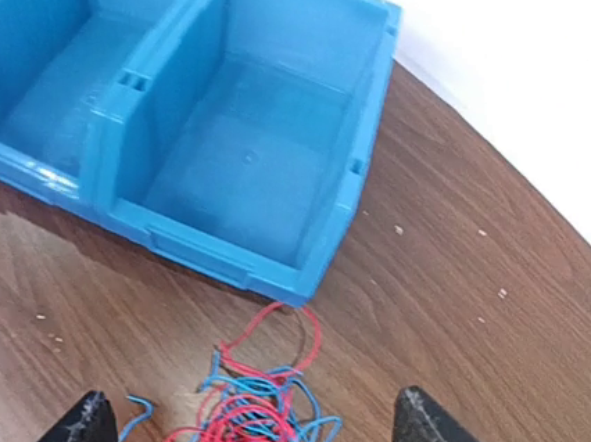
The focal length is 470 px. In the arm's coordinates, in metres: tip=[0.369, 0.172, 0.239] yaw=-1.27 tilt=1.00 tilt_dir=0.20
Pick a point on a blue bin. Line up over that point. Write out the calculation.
Blue bin: pixel (199, 107)
Where the gripper would land: (206, 433)
Gap right in the picture ≈ -0.013 m
Gap up in the picture ≈ 0.268 m
Picture right, in the arm's axes = (cos(yaw), sin(yaw)) = (cos(-1.27), sin(-1.27)) = (0.296, -0.955)
Picture up, in the arm's axes = (-sin(yaw), cos(yaw)) = (0.955, 0.296)
Move = gap right · picture right + gap up · picture up = -0.013 · (0.296, -0.955) + 0.268 · (0.955, 0.296) = (0.252, 0.092) m
Target = tip + move = (0.369, 0.172) + (0.252, 0.092) = (0.621, 0.264) m
Distance to move = √(0.252² + 0.092²) = 0.268 m
Lined up before moving (within 0.02 m)? 0.268 ≥ 0.02, so no
